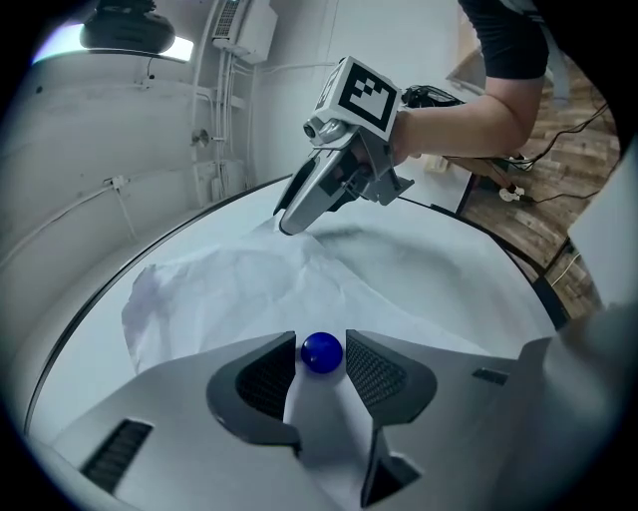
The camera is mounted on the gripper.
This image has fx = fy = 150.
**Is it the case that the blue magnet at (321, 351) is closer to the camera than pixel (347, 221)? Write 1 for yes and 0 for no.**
1

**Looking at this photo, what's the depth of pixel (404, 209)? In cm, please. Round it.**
40

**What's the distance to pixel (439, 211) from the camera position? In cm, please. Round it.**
47

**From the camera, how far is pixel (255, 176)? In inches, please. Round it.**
81

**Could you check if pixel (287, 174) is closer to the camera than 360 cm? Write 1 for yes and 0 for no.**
1

